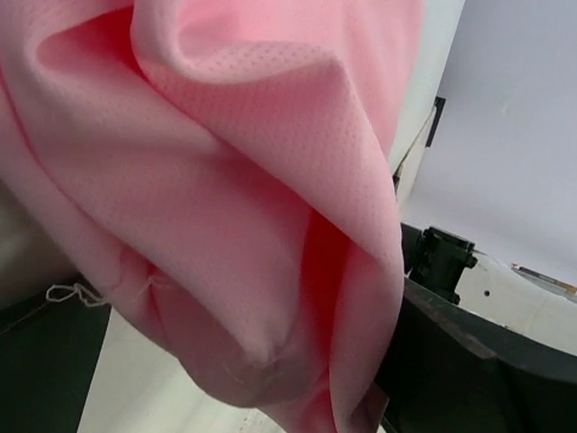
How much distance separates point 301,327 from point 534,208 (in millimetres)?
843

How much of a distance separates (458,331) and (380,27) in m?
0.14

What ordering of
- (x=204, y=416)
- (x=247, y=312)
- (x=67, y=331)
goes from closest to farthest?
(x=247, y=312)
(x=67, y=331)
(x=204, y=416)

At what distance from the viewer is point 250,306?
93 mm

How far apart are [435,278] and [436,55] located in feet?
0.89

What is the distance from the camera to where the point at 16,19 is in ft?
0.22

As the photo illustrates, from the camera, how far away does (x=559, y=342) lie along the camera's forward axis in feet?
1.48

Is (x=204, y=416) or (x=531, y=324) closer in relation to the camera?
(x=204, y=416)

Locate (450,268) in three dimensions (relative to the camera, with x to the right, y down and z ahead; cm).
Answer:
(18.4, 6.0, 54.9)

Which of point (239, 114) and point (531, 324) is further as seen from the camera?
point (531, 324)

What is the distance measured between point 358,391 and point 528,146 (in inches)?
30.85

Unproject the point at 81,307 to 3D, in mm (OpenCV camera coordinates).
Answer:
(-56, 25, 123)

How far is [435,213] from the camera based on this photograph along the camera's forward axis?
36.46 inches

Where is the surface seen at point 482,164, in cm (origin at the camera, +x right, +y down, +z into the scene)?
(33.5, -9.0, 83.6)

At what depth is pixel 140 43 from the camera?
7.2 centimetres

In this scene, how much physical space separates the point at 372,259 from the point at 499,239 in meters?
0.88

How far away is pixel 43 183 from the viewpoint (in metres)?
0.08

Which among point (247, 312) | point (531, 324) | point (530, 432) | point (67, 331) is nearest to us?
point (530, 432)

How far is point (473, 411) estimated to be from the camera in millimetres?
86

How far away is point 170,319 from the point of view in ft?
0.32

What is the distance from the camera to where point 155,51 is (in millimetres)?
72

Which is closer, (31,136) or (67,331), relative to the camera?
(31,136)

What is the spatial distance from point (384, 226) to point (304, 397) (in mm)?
49
